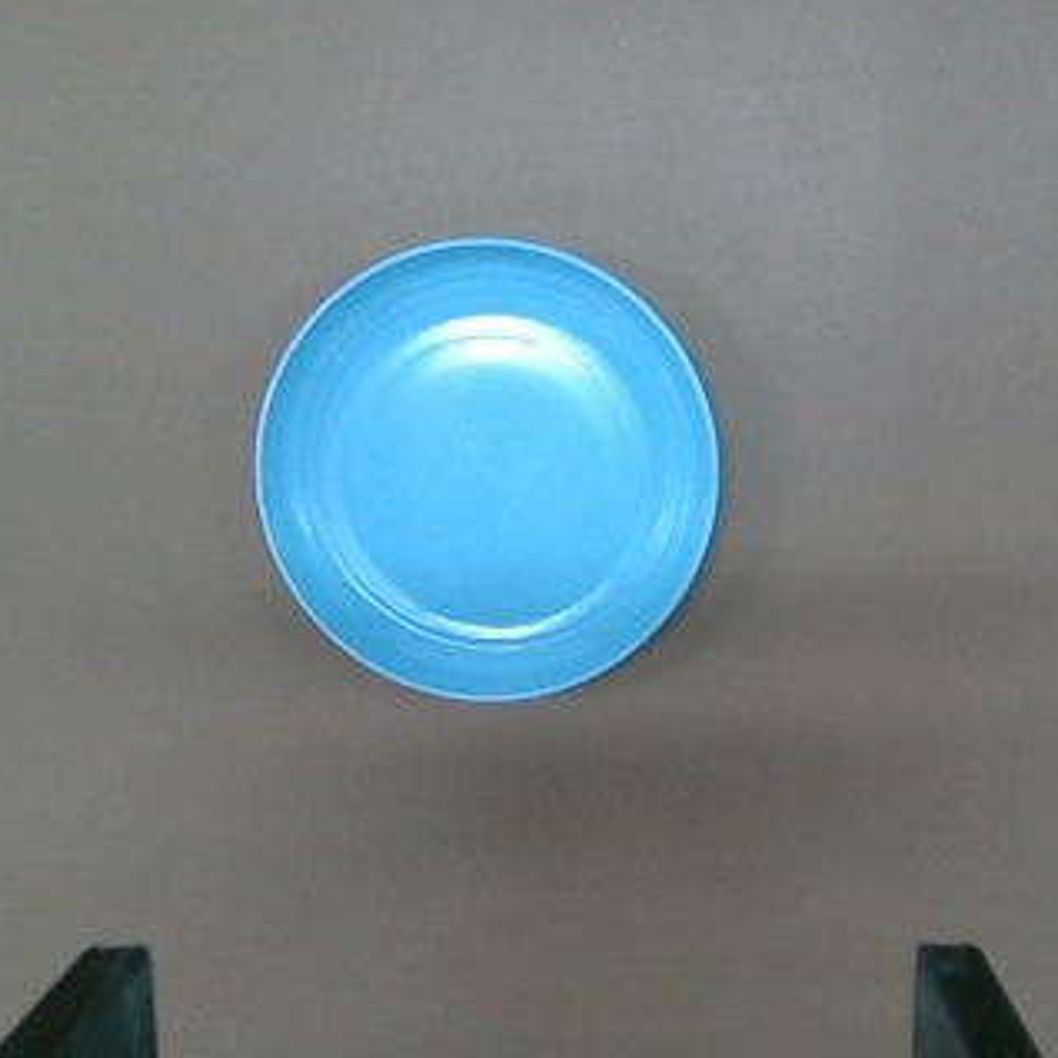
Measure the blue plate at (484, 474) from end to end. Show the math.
Actual span ≈ 19.9 cm
Edge pixels: (254, 470), (720, 470)
Apparent span = 720 - 254 = 466 px
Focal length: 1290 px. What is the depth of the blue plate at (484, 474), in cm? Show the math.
Distance from the camera = focal length · actual span / apparent span = 1290 · 19.9 / 466 = 55.1 cm
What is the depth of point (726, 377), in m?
0.564
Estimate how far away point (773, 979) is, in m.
0.595
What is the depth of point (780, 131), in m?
0.551
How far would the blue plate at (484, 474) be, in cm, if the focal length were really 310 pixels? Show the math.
Distance from the camera = focal length · actual span / apparent span = 310 · 19.9 / 466 = 13.2 cm
